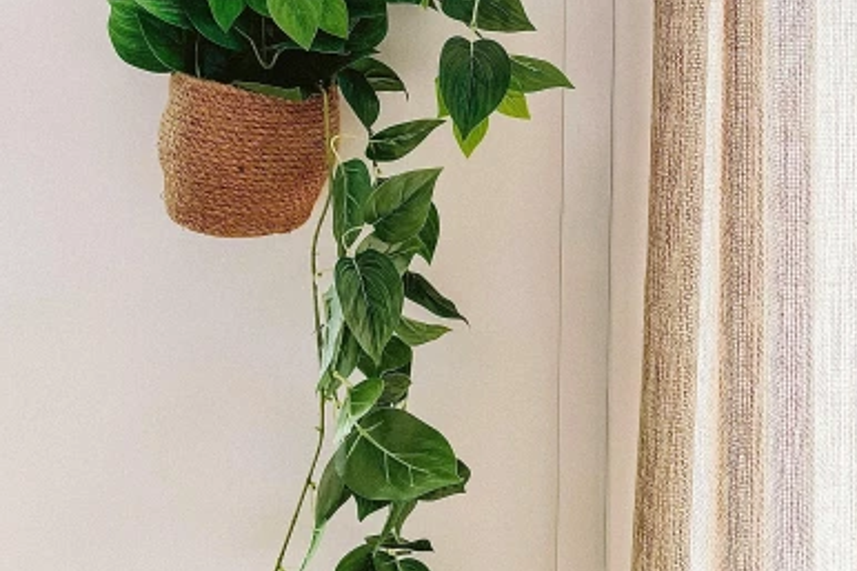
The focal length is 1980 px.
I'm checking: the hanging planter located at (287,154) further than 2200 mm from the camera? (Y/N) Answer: N.
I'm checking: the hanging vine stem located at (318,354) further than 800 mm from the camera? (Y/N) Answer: Y.
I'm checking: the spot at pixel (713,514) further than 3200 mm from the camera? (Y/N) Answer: N.
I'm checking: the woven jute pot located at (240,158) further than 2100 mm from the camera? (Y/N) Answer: N.
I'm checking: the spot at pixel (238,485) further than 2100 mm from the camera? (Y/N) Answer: N.
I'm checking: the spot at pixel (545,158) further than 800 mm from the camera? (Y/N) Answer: Y.
